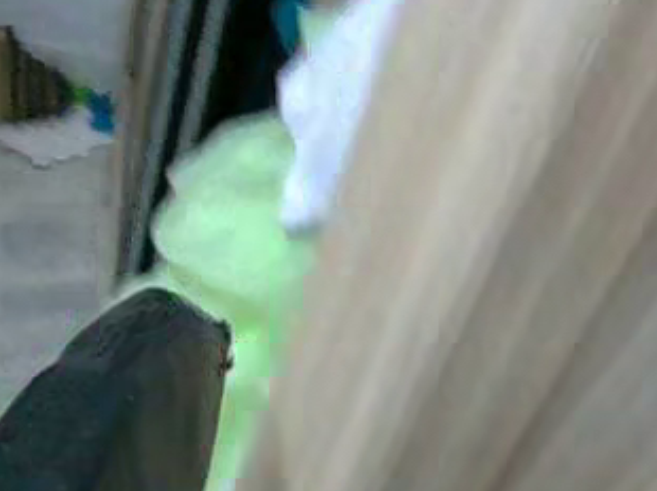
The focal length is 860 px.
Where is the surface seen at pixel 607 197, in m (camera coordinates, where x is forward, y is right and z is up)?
(0.081, 0.027, 0.005)

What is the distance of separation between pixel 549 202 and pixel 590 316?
16 millimetres

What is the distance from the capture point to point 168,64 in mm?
892

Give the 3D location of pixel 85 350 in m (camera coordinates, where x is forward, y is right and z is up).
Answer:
(0.082, -0.022, -0.010)

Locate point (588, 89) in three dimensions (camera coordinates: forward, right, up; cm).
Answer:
(7.4, 2.3, 1.4)

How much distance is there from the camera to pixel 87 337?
87 mm

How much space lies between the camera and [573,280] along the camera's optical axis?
8.6 centimetres

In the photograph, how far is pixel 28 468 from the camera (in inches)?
2.54

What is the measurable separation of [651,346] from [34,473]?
0.064 meters

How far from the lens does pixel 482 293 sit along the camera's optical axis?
0.085m

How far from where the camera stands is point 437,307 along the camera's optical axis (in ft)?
0.288

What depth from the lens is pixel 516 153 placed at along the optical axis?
0.079m

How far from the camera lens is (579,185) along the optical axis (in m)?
0.080

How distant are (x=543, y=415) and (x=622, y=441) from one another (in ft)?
0.040

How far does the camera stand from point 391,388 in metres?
0.095

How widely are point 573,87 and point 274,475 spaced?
2.75 inches
